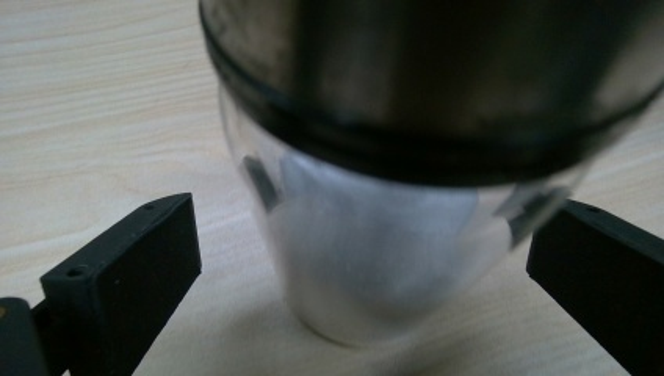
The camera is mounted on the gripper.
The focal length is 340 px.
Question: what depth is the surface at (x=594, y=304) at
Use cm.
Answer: approx. 7.6 centimeters

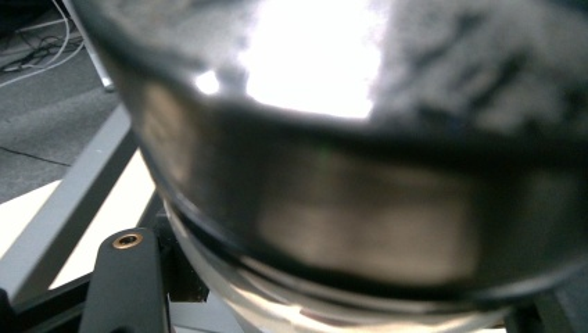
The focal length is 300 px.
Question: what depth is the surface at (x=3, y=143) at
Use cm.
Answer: approx. 124.0 centimeters

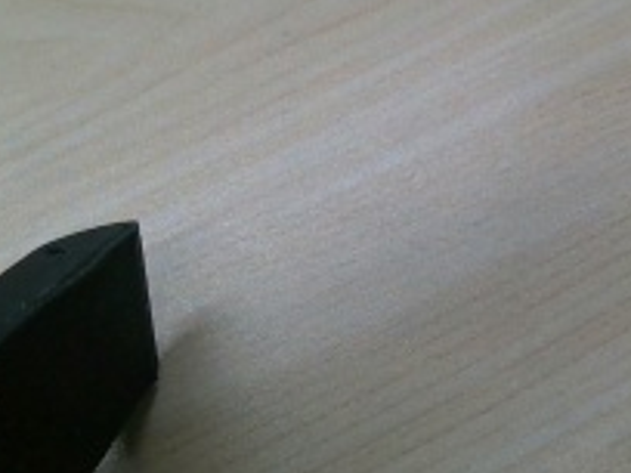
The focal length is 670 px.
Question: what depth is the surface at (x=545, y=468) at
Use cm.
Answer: approx. 12.2 centimeters

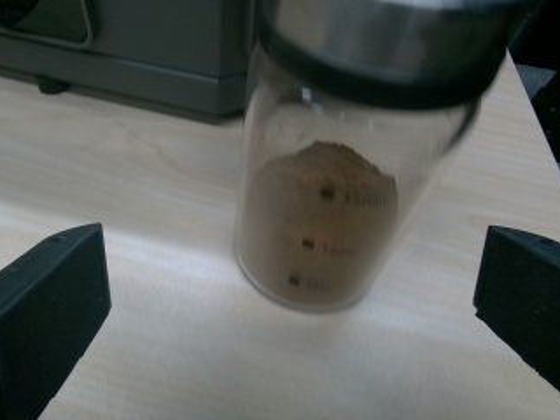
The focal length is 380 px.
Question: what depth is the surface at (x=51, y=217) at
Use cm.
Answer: approx. 16.2 centimeters

